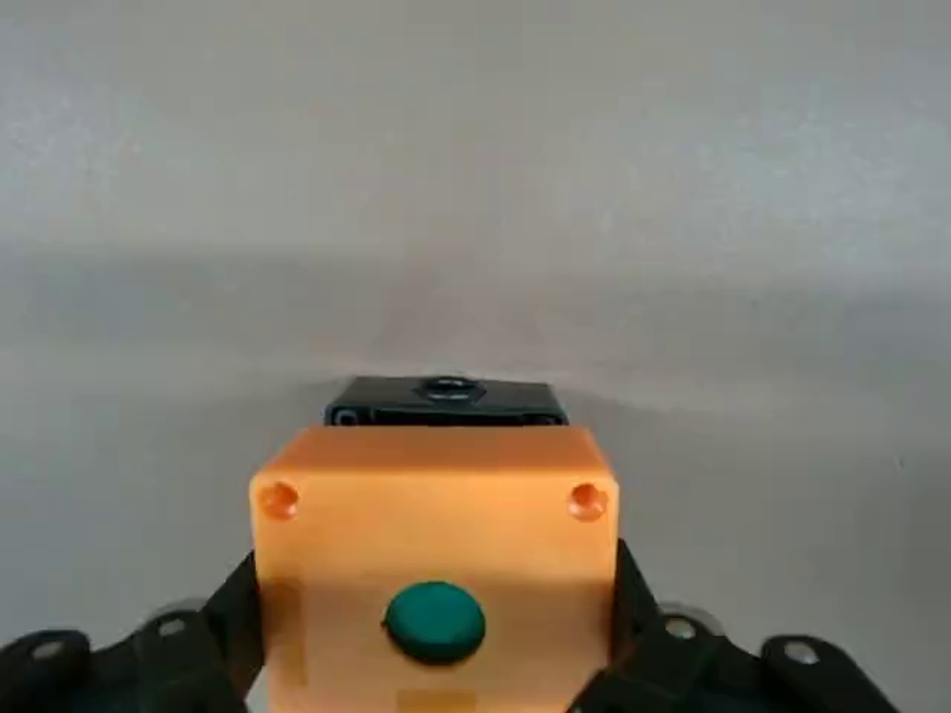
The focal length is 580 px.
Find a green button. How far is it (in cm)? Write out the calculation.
Position in the image: (437, 621)
Edge pixels: (382, 623), (485, 623)
Size in the image = 485 - 382 = 103 px
Actual size ≈ 2.1 cm
Depth = focal length × actual size / size in the image = 580 × 2.1 / 103 = 11.8 cm
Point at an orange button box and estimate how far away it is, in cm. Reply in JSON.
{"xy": [431, 520], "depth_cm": 11.6}
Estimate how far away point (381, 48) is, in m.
0.173
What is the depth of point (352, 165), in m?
0.180
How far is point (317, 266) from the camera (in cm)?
18.6
